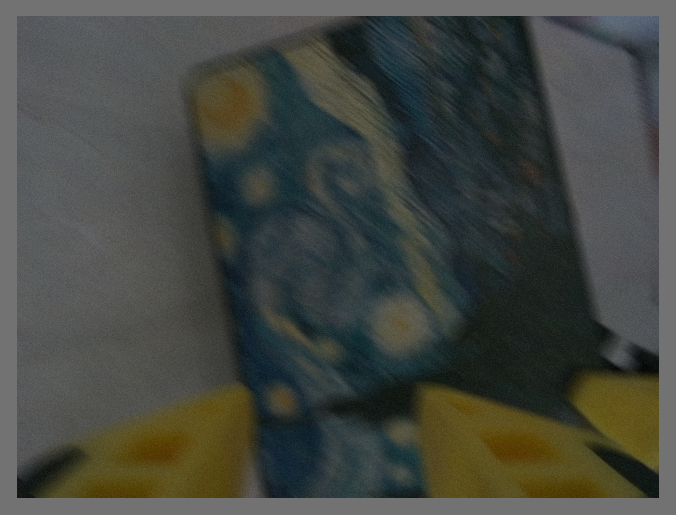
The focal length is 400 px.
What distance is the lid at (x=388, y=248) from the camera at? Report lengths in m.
0.195 meters
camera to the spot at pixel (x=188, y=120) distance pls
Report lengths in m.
0.278 meters
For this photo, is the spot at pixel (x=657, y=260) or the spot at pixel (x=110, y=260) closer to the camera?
the spot at pixel (x=110, y=260)
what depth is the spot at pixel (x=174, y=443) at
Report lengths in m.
0.070 meters
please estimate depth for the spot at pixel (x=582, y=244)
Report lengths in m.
0.488 meters
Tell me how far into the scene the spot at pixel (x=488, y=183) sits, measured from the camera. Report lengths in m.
0.186 meters
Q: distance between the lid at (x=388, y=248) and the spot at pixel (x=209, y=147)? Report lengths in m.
0.110 meters
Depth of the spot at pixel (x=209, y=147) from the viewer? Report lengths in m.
0.211 meters
